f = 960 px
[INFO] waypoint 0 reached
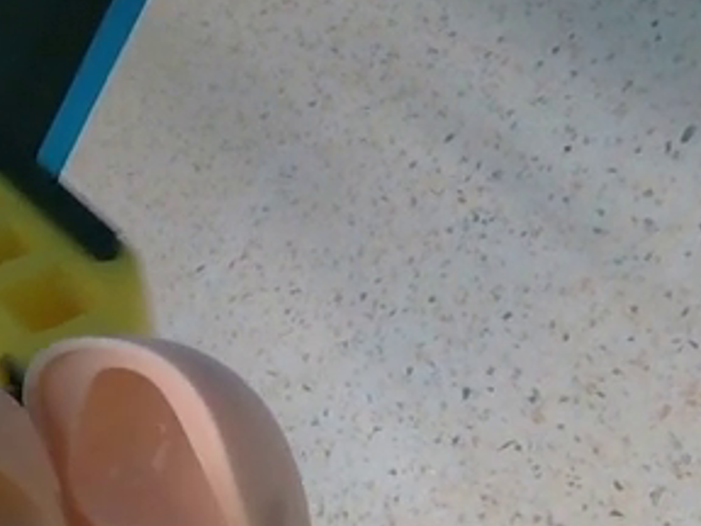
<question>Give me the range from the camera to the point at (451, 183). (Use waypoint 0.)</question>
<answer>35.1 centimetres</answer>
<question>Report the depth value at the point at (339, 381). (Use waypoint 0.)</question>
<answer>36.7 centimetres</answer>
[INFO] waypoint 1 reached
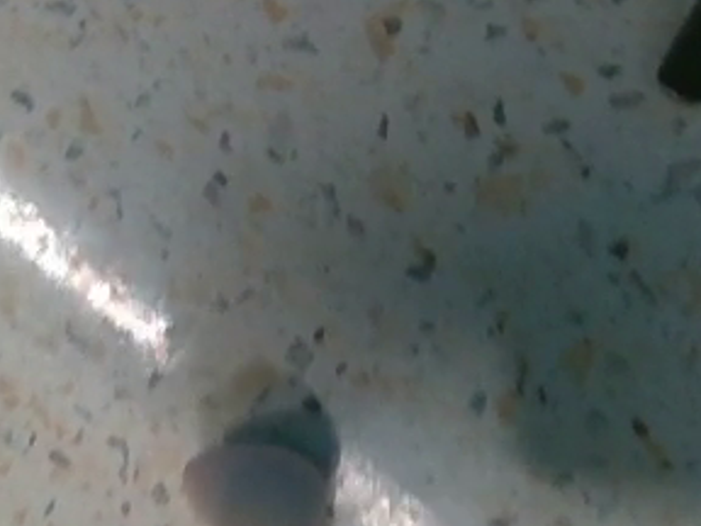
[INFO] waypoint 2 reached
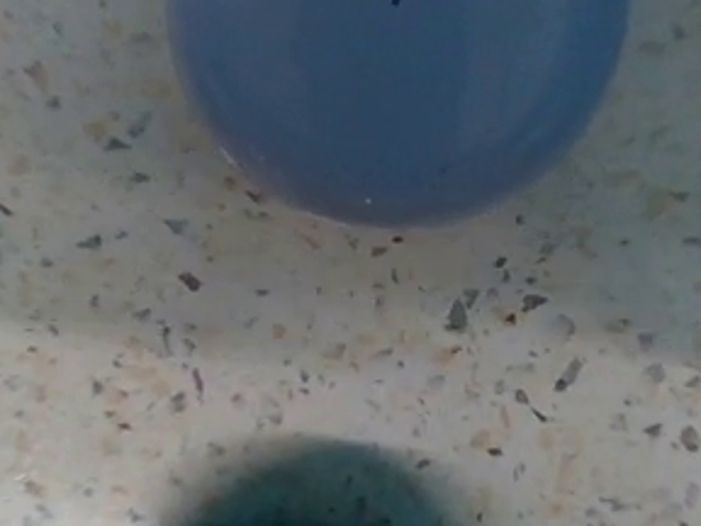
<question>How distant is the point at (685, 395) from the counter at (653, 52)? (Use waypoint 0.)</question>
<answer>10.8 centimetres</answer>
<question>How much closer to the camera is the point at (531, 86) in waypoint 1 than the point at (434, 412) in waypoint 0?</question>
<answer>23.0 centimetres</answer>
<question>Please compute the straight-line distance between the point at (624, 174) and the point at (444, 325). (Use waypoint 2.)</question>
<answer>2.9 centimetres</answer>
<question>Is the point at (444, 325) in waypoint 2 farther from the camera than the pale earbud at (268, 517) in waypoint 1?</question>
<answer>Yes</answer>
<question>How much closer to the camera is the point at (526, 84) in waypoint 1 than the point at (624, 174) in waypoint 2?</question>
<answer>2.3 centimetres</answer>
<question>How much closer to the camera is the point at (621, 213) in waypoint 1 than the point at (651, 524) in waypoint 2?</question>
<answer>2.9 centimetres</answer>
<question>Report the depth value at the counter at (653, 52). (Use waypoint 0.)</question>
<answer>30.3 centimetres</answer>
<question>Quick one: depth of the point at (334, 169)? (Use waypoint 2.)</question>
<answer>10.3 centimetres</answer>
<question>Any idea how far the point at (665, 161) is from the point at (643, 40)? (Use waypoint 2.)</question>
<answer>1.5 centimetres</answer>
